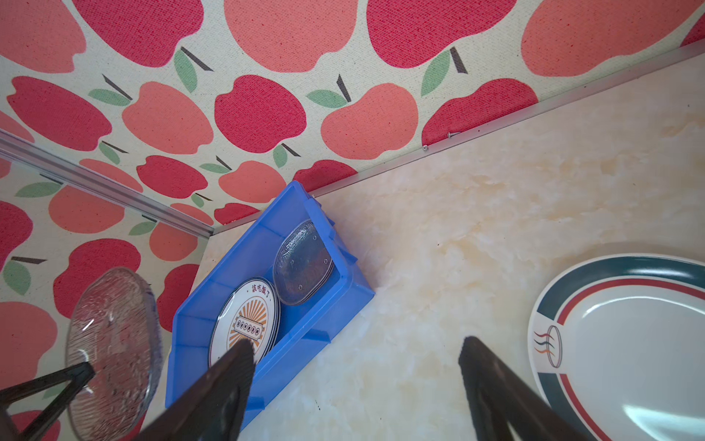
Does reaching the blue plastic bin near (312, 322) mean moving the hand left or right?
left
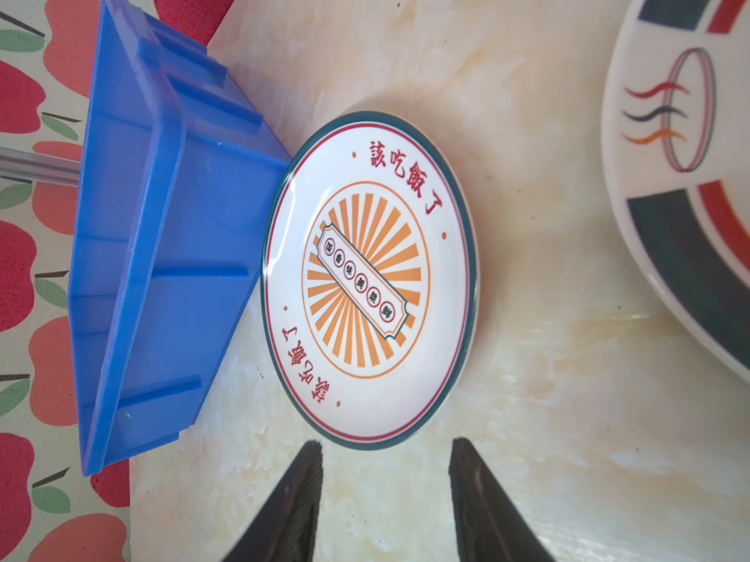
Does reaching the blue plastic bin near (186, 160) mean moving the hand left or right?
left
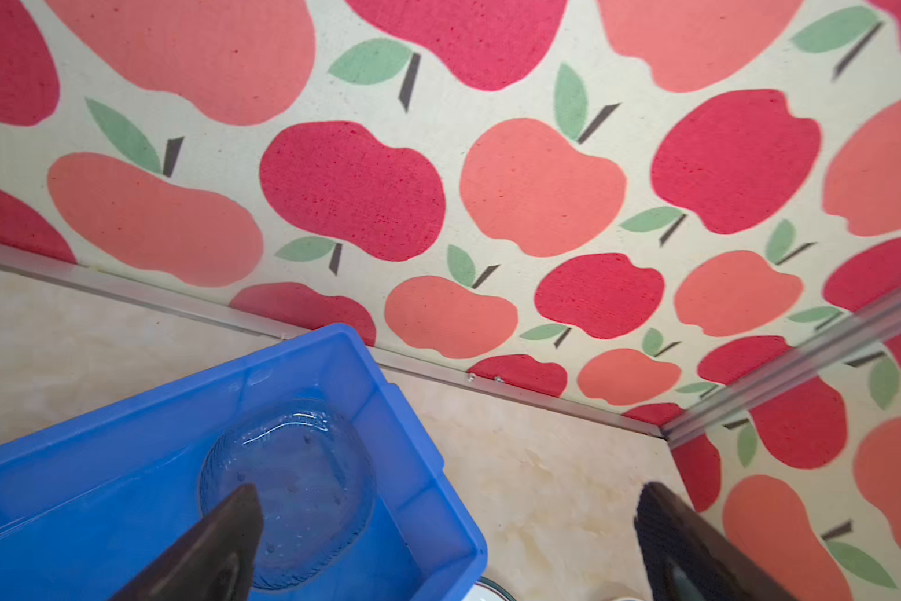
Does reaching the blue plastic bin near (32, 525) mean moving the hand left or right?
left
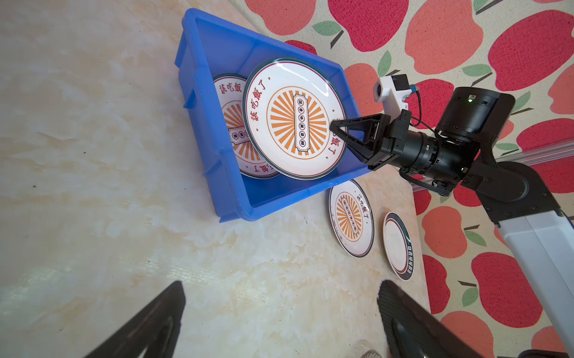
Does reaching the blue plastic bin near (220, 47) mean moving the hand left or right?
left
